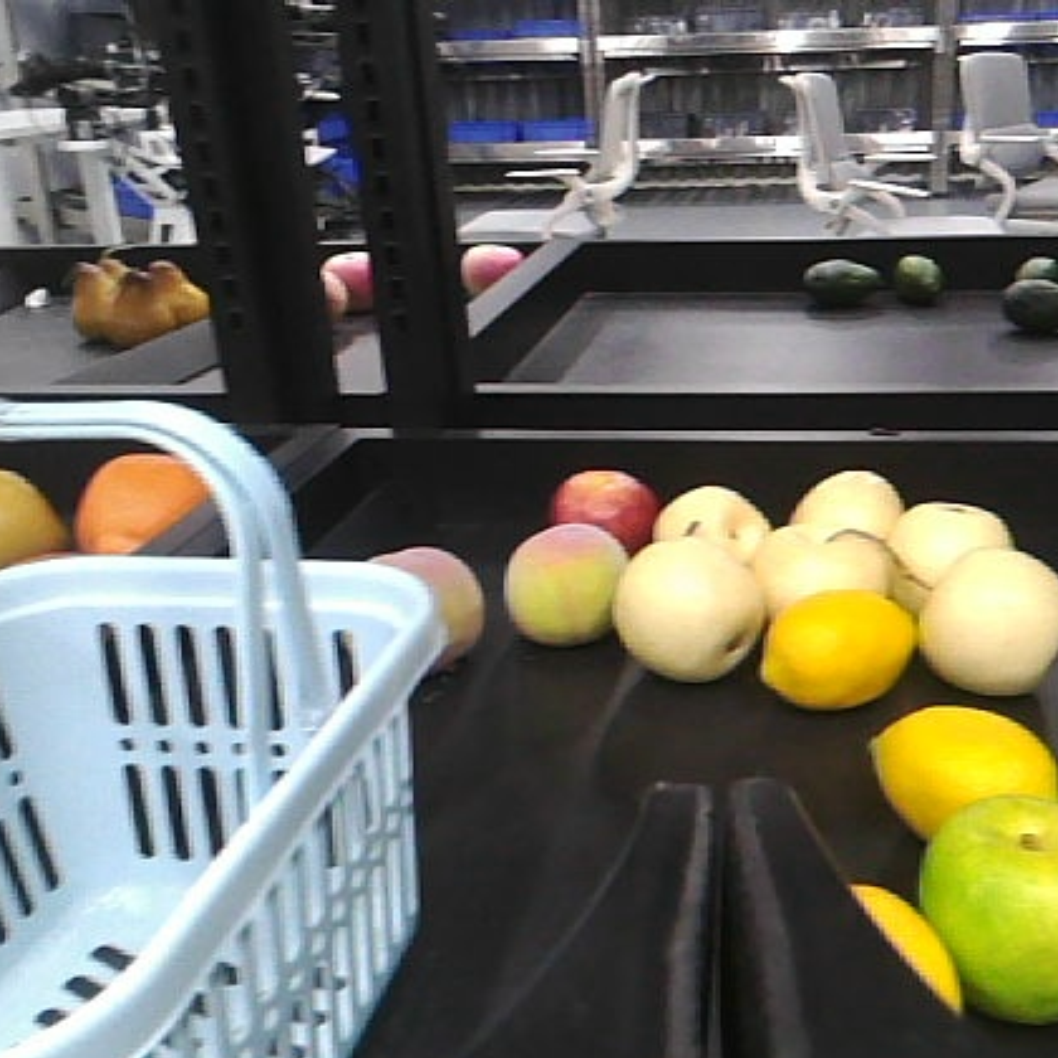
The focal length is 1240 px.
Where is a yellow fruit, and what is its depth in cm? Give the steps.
Pixel: (943, 756)
Opposite edges: (882, 785), (1039, 740)
Size in pixels = sqrt((1039 - 882)^2 + (785 - 740)^2) = 163 px
True size ≈ 7.3 cm
Distance from the camera = focal length * true size / size in pixels = 1240 * 7.3 / 163 = 55.5 cm
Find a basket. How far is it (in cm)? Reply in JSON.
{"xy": [164, 882], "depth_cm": 54.6}
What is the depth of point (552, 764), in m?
0.65
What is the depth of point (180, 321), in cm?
153.5
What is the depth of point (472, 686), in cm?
72.7
